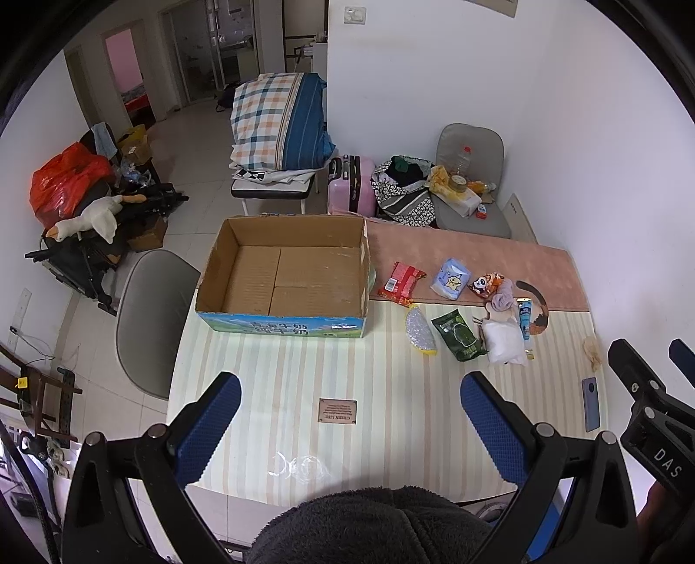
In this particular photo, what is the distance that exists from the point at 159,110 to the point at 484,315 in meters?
4.975

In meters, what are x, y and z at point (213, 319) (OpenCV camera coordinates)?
(-0.267, 0.051, 0.472)

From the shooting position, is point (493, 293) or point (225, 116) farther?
point (225, 116)

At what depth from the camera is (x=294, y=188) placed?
1.206 meters

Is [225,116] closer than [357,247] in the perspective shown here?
No

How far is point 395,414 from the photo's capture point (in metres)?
0.475

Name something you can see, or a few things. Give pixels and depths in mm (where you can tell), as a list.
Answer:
- phone (592, 404)
- red pack (401, 284): 636 mm
- grey chair (152, 313): 496 mm
- green pack (458, 334): 579 mm
- blue tissue pack (451, 278): 648 mm
- empty cardboard box (285, 278): 623 mm

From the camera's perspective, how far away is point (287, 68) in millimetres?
2585

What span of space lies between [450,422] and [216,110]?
4.046m

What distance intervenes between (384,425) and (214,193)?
2029 millimetres

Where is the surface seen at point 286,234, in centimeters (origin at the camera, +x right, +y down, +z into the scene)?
(-15.3, -14.2, 62.0)

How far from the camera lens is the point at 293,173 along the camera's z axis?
1.192m

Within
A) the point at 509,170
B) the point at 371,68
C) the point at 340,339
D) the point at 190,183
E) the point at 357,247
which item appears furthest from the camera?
the point at 190,183

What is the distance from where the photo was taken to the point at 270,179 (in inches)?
46.46

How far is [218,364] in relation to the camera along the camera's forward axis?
498mm

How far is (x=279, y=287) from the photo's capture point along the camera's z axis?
0.610 meters

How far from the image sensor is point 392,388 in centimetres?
50.0

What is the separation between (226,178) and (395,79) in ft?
5.116
